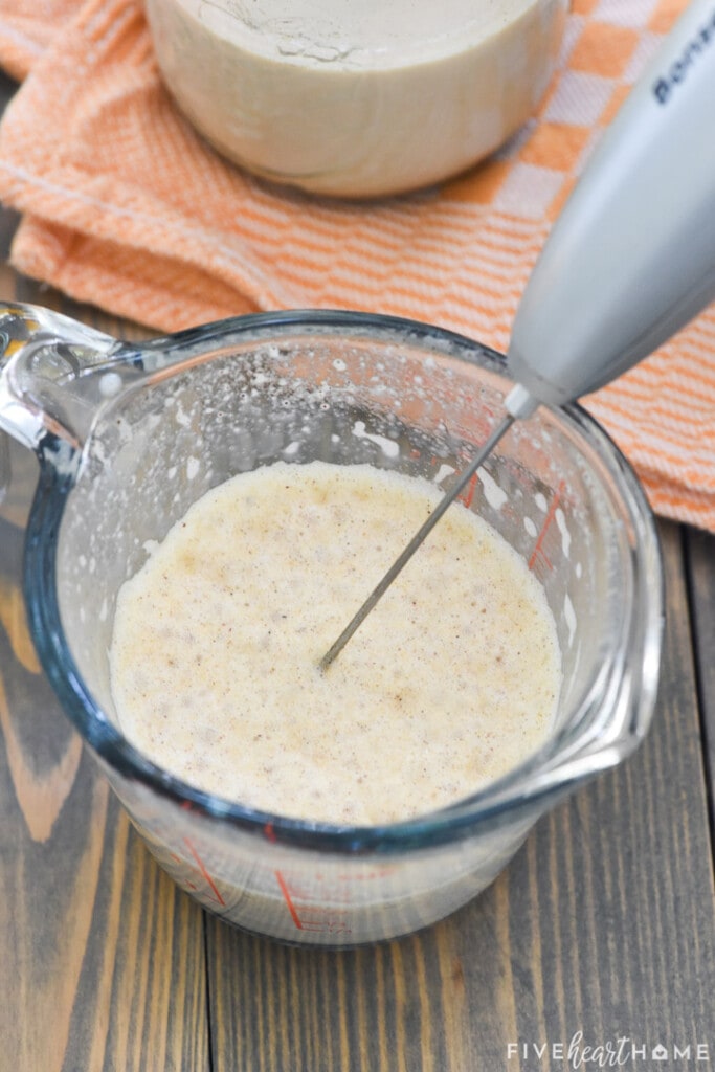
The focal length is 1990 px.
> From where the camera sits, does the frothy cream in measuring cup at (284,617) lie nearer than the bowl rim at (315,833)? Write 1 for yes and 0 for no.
0
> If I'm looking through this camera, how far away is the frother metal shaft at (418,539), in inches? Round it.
Looks like 18 in.
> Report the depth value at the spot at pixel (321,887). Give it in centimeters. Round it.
I'd say 42 cm.
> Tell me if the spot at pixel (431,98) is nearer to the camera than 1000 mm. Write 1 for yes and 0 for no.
1
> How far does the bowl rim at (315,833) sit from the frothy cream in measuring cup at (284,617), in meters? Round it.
Straight line: 0.10 m.
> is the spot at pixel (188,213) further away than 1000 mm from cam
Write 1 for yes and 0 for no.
0
